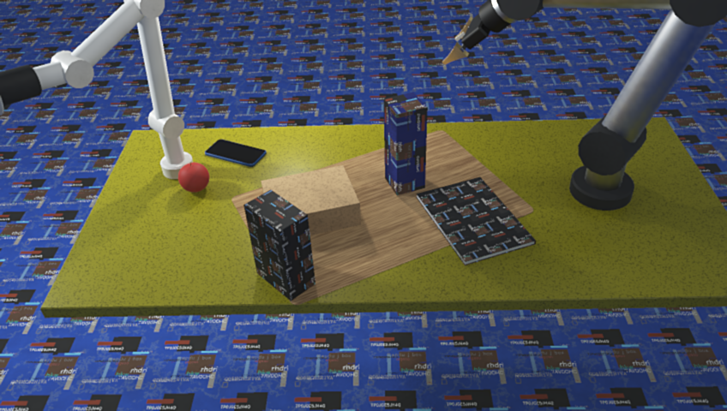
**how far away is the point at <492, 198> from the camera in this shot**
4.6 feet.

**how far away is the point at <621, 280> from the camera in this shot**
4.0 feet.

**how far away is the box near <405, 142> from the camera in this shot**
4.4 feet.

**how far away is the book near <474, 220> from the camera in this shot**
4.4 feet.

